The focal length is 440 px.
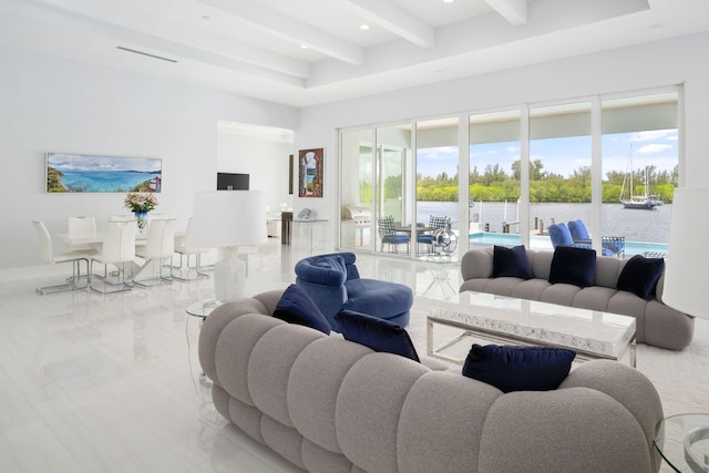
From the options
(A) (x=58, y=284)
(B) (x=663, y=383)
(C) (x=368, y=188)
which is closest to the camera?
(B) (x=663, y=383)

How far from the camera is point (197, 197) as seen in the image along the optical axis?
287cm

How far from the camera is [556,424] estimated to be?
1234 millimetres

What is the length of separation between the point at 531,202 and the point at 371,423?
6666 mm

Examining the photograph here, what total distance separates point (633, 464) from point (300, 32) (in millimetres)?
6686

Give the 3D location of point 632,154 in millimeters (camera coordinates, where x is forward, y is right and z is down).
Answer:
(6422, 4036, -1192)

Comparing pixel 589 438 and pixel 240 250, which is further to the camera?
pixel 240 250

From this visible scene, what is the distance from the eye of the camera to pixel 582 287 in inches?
169

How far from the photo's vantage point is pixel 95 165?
291 inches

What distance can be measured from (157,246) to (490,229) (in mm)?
5489

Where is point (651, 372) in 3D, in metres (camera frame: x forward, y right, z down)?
(3.12, 2.10, 0.96)

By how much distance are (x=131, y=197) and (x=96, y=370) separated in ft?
14.1

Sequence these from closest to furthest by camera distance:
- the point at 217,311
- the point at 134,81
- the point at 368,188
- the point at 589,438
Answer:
the point at 589,438
the point at 217,311
the point at 134,81
the point at 368,188

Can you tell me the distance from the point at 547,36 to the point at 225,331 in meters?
5.80

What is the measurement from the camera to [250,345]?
82.1 inches

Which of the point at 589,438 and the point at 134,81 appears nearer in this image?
the point at 589,438

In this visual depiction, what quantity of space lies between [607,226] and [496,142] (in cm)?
227

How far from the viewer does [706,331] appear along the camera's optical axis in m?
4.12

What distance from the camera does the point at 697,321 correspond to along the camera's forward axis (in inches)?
176

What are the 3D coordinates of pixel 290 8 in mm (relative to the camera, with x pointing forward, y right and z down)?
(6094, -879, -3149)

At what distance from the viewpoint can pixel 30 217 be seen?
6.75 m

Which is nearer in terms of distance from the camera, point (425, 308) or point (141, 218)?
point (425, 308)

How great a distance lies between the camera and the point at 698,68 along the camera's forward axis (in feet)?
18.8
